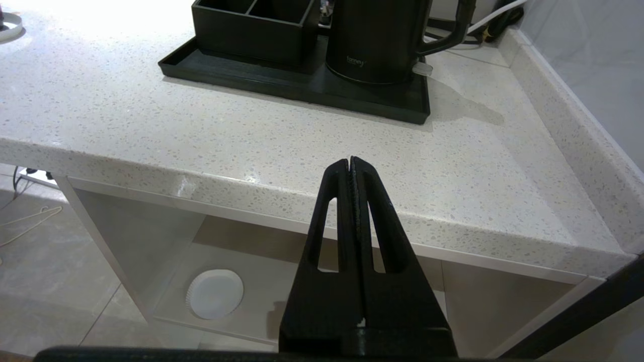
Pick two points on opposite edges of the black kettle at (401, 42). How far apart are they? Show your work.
True size ~ 17.9 cm
Endpoints: (328, 42), (461, 42)
Size in pixels = 461 - 328 = 133 px
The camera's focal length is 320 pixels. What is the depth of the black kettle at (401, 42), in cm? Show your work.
Distance = focal length * true size / size in pixels = 320 * 17.9 / 133 = 43.1 cm
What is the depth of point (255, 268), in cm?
68.8
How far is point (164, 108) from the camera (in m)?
0.361
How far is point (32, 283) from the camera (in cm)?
109.4
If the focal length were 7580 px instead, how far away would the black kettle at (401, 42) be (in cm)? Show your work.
Distance = focal length * true size / size in pixels = 7580 * 17.9 / 133 = 1020.2 cm
